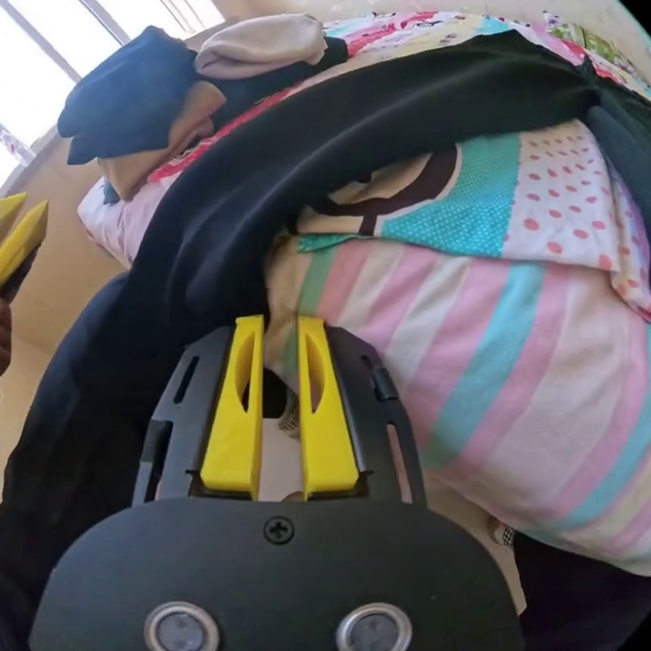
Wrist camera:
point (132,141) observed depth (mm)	300
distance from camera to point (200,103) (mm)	325
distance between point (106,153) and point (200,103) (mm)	190
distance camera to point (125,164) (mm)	311
